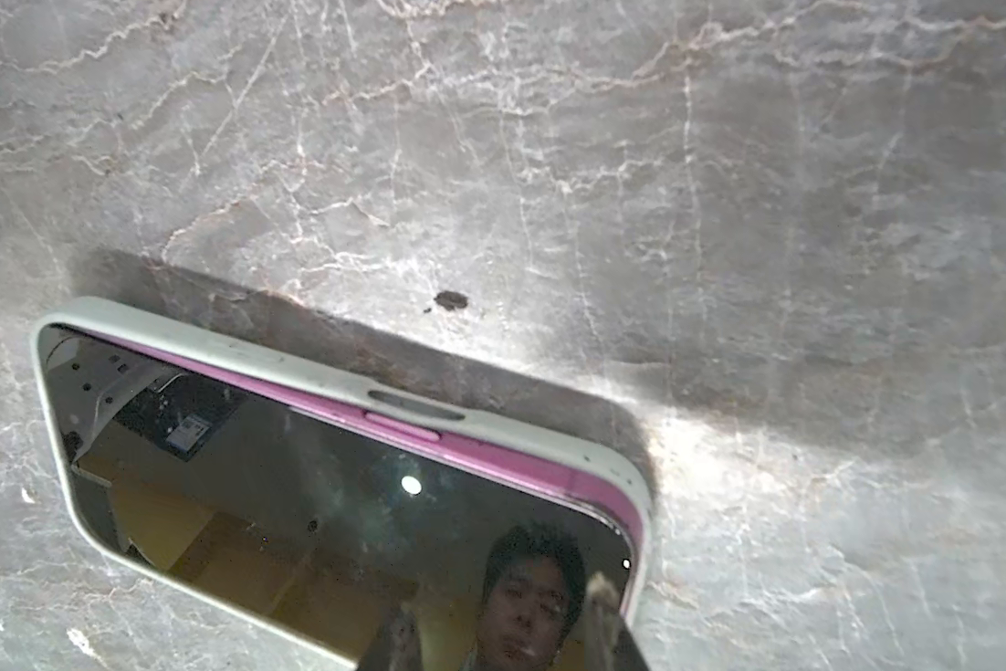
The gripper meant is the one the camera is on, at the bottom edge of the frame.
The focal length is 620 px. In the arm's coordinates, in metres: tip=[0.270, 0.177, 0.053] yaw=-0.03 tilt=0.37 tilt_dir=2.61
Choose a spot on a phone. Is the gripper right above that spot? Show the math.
Phone: at (313, 496)
Where the gripper would land: (547, 499)
Gap right in the picture ≈ -0.058 m
Gap up in the picture ≈ -0.012 m
Picture right, in the arm's axes = (cos(yaw), sin(yaw)) = (cos(-0.03), sin(-0.03)) = (1.000, -0.030)
Picture up, in the arm's axes = (-sin(yaw), cos(yaw)) = (0.030, 1.000)
Move = gap right · picture right + gap up · picture up = -0.058 · (1.000, -0.030) + (-0.012) · (0.030, 1.000) = (-0.058, -0.010) m
Target = tip + move = (0.270, 0.177) + (-0.058, -0.010) = (0.212, 0.167) m
Distance to move = √((-0.058)² + (-0.010)²) = 0.059 m
Lined up (within 0.02 m)? 0.059 ≥ 0.02, so no
